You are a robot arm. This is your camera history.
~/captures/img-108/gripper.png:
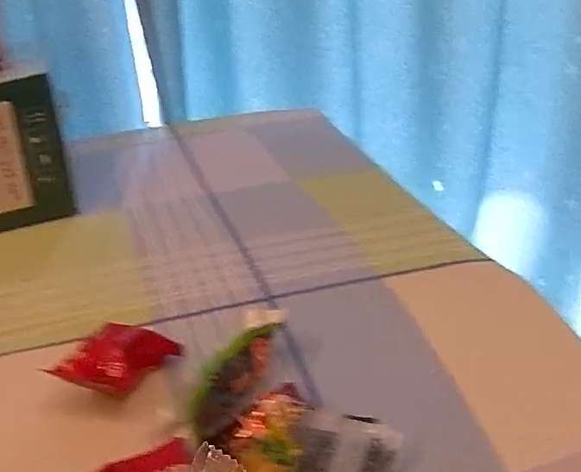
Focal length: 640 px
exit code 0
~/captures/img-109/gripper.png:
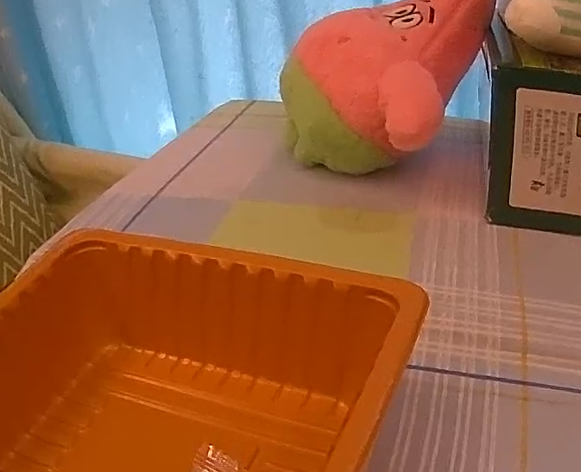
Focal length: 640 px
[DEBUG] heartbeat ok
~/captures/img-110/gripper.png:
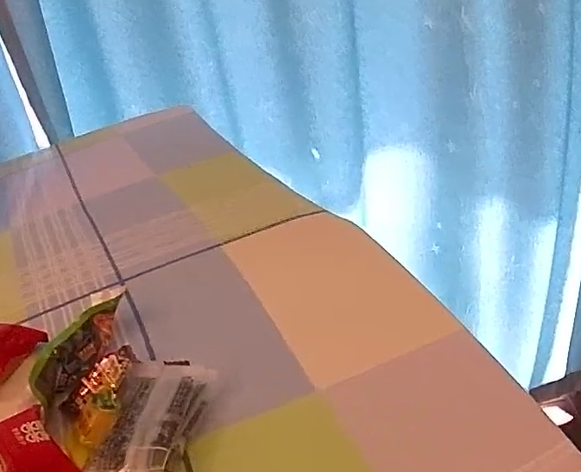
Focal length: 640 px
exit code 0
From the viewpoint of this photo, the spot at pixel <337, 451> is thirty centimetres away.
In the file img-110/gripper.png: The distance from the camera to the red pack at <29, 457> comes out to twenty-nine centimetres.
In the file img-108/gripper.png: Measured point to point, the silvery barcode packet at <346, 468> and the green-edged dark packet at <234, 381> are eight centimetres apart.
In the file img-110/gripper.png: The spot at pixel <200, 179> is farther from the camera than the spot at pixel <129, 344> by twenty-two centimetres.
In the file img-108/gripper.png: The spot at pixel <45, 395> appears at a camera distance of thirty-three centimetres.
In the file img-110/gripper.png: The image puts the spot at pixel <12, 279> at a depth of forty-nine centimetres.
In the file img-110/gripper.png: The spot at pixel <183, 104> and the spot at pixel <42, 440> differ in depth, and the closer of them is the spot at pixel <42, 440>.
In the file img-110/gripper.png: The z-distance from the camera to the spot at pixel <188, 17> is eighty-two centimetres.
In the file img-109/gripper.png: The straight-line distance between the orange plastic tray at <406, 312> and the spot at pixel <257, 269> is eight centimetres.
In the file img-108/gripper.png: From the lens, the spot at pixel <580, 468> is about twenty-eight centimetres away.
